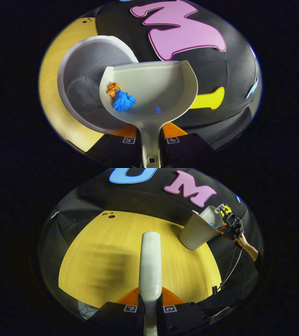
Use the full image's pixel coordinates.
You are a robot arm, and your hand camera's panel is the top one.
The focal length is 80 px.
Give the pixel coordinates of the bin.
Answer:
(70,60)

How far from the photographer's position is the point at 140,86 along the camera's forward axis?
157mm

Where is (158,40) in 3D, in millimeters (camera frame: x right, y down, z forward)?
(31, -180, 219)

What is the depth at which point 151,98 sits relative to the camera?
0.15 metres

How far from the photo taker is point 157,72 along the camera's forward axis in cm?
16.0

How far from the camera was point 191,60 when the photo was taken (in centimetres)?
22.0

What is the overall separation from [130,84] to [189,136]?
0.501 feet

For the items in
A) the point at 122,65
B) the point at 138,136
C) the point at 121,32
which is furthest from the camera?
the point at 121,32

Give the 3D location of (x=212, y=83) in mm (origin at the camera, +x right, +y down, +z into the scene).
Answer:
(262, -10, 231)

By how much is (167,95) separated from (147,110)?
54mm

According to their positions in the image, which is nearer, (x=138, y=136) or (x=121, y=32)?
(x=138, y=136)

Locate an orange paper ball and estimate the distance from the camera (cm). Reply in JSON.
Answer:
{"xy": [113, 89], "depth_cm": 14.5}

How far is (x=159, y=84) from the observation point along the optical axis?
15.6 centimetres

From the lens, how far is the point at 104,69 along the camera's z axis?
6.96 inches

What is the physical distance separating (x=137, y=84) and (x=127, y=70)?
1.85 inches

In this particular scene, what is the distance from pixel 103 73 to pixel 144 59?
0.18 meters

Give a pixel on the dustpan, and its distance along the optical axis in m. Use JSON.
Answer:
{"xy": [158, 86], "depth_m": 0.155}

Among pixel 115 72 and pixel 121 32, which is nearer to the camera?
pixel 115 72

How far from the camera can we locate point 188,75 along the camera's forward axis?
145mm

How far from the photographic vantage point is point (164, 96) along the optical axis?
5.91 inches
